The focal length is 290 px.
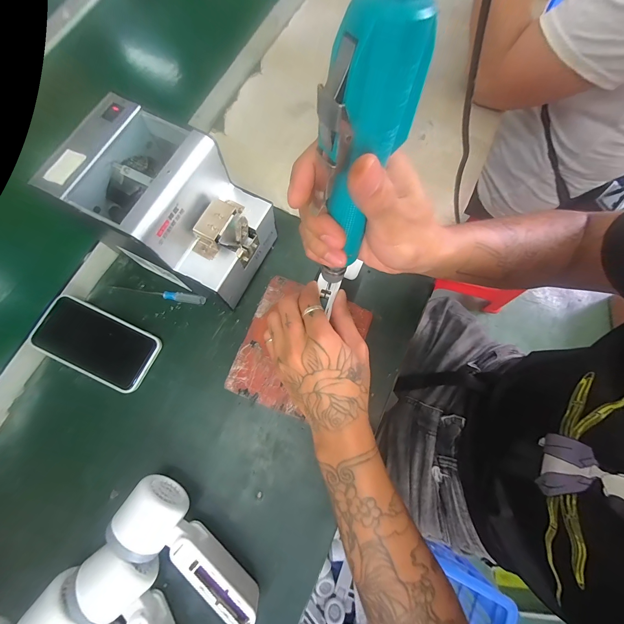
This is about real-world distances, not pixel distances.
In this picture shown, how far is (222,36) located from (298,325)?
1.903m

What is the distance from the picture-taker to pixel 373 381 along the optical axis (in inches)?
14.16

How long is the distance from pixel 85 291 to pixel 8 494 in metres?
0.244

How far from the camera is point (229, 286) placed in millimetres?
339

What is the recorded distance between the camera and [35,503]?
327 mm

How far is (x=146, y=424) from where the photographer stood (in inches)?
13.24

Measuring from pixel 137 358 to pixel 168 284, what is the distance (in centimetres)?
10.2

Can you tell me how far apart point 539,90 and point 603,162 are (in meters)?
0.203

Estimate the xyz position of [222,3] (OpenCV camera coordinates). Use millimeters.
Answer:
(-403, -1383, 1306)

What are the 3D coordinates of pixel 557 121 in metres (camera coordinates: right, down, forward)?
(0.412, -0.319, 0.488)

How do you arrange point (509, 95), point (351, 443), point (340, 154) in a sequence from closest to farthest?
point (340, 154)
point (351, 443)
point (509, 95)

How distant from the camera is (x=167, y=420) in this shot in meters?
0.339

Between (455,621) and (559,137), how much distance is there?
68.3cm

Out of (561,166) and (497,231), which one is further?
(561,166)

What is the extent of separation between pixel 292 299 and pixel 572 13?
497mm

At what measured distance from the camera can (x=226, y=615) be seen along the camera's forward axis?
0.877 ft

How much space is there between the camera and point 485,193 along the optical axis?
0.636 m

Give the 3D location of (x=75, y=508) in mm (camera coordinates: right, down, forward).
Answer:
(-266, 222, 327)

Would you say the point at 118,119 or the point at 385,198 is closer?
the point at 385,198

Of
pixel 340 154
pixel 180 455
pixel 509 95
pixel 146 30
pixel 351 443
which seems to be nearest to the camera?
pixel 340 154

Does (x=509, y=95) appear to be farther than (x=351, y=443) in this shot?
Yes

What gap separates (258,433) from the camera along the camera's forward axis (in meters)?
0.343

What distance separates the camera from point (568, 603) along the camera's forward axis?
20.9 cm
